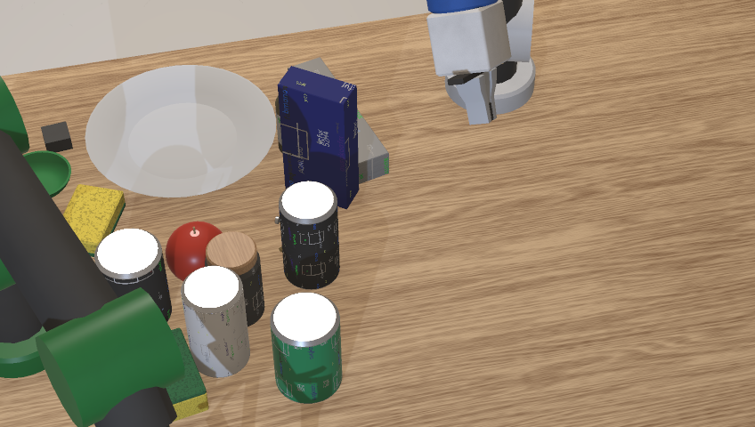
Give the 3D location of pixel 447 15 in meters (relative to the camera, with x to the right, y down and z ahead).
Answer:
(0.067, -0.188, 1.420)

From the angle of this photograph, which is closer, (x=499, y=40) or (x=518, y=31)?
(x=499, y=40)

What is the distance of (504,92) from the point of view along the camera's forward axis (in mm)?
1918

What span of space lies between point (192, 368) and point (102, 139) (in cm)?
40.6

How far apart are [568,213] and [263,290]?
394 mm

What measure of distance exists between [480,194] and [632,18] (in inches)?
15.90

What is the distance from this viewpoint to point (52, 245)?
1326mm

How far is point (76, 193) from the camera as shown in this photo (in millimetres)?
1814

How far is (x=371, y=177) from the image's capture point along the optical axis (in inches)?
73.15

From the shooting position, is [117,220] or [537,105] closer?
[117,220]

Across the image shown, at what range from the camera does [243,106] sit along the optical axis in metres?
1.936

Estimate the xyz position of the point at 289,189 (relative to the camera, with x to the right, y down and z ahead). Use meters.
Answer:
(-0.099, -0.028, 1.684)

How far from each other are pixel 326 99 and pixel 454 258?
247 millimetres

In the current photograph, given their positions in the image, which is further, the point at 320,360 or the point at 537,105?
the point at 537,105

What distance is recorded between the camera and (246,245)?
1.645 m

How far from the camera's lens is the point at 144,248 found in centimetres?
164.0

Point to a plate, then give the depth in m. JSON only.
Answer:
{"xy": [180, 131], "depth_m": 1.917}

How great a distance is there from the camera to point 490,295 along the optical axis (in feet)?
5.690
